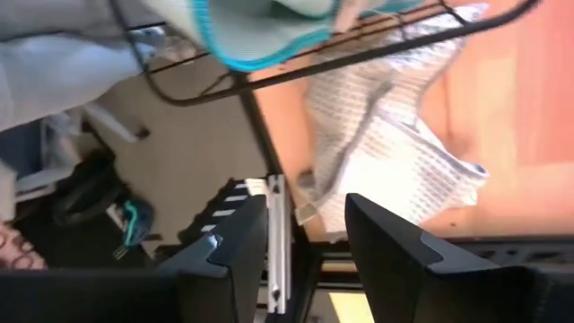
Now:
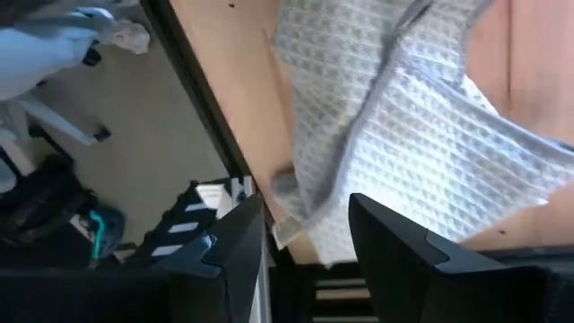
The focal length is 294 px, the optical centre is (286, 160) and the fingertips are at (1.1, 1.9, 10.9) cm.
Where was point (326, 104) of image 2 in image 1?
[334, 134]
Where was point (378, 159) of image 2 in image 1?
[364, 168]
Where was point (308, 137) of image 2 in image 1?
[323, 152]
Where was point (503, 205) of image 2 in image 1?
[440, 201]
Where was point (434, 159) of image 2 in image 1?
[400, 170]
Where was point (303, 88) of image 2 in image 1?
[321, 123]
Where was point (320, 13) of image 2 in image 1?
[333, 84]
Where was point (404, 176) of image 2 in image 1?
[381, 179]
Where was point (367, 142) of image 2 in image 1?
[357, 157]
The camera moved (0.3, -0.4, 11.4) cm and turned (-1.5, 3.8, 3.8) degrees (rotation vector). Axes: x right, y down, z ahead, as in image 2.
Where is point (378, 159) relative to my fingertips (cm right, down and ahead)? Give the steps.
Match in image 1: (364, 168)
Lens distortion: small
Without the rotation = (364, 168) rotated by (1.5, -3.8, -3.8) degrees = (344, 156)
Shift in x = 344 - 378 = -34 px
Pixels from centre = 344 - 286 = 58 px
Depth = (focal length × move right - pixels from centre × move ahead) / shift = (294 × 0.3 - 58 × 11.4) / (-34) = (88.2 - 661.2) / (-34) = -573 / (-34) = 16.9 cm
Right of the camera = (x - centre x) × depth / focal length = (378 - 286) × 16.9 / 294 = 5.3 cm
Down from the camera = (y - centre y) × depth / focal length = (159 - 160) × 16.9 / 294 = -0.1 cm
Offset = (right, down, depth) - fingertips = (5.3, -0.1, 16.9) - (1.1, 1.9, 10.9) = (4.2, -2.0, 6.0) cm
Between the fingers? no
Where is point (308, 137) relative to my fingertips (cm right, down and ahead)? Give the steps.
Match in image 1: (323, 152)
Lens distortion: small
Without the rotation = (323, 152) rotated by (1.5, -3.8, -3.8) degrees = (303, 143)
Shift in y = 143 - 137 = 6 px, too small to triangulate
Depth by eye ≈ 17.3 cm
Right of the camera = (x - centre x) × depth / focal length = (308 - 286) × 17.3 / 294 = 1.3 cm
Down from the camera = (y - centre y) × depth / focal length = (137 - 160) × 17.3 / 294 = -1.4 cm
Offset = (right, down, depth) - fingertips = (1.3, -1.4, 17.3) - (1.1, 1.9, 10.9) = (0.2, -3.3, 6.4) cm
Between the fingers? no
